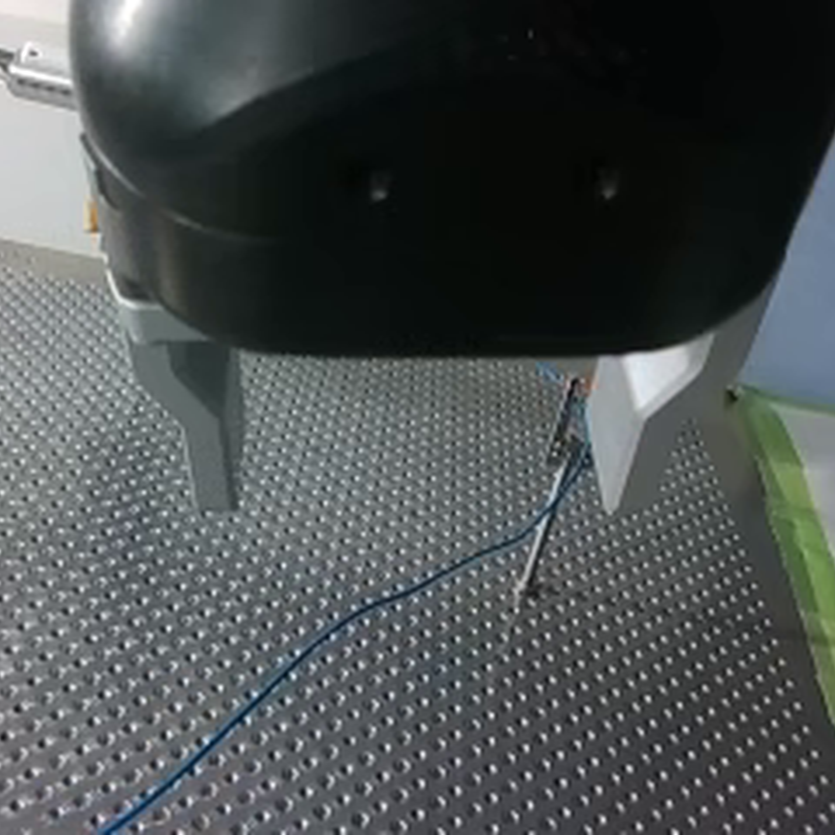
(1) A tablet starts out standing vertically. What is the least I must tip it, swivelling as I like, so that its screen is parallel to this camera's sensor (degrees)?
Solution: 29
